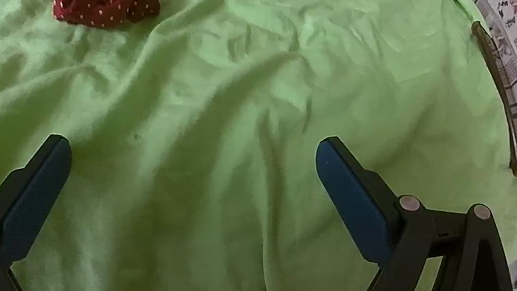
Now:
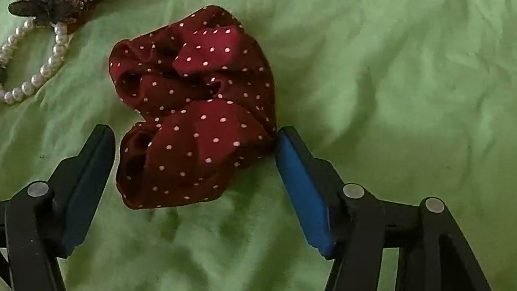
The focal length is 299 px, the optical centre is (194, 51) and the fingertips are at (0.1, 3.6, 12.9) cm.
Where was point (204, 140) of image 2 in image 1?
out of view
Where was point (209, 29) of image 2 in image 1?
out of view
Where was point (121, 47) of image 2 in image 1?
out of view
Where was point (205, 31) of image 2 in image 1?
out of view
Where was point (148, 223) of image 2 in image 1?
[66, 44]
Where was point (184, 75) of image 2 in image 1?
out of view
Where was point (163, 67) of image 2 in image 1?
out of view
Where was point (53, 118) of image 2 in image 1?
out of view
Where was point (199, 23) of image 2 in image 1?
out of view
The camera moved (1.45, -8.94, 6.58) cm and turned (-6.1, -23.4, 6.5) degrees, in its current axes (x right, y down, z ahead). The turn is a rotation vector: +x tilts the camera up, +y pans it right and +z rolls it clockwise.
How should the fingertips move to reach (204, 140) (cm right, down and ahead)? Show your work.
In image 1: out of view, so can't triangulate
Depth ~ 10.4 cm
Right of the camera = (x - centre x) * depth / focal length = (204 - 194) * 10.4 / 299 = 0.3 cm
Down from the camera = (y - centre y) * depth / focal length = (140 - 51) * 10.4 / 299 = 3.1 cm
From the fingertips = (right, down, depth) - fingertips = (0.3, 3.1, 10.4) - (0.1, 3.6, 12.9) = (0.2, -0.5, -2.5) cm
If I closed now, would that point be between the fingertips? maybe
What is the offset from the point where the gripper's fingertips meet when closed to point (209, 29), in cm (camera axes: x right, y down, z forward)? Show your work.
In image 1: out of view, so can't triangulate
Depth ~ 13.1 cm
Right of the camera = (x - centre x) * depth / focal length = (209 - 194) * 13.1 / 299 = 0.7 cm
Down from the camera = (y - centre y) * depth / focal length = (29 - 51) * 13.1 / 299 = -1.0 cm
From the fingertips = (right, down, depth) - fingertips = (0.7, -1.0, 13.1) - (0.1, 3.6, 12.9) = (0.6, -4.6, 0.2) cm
If I closed now, would that point be between the fingertips? no
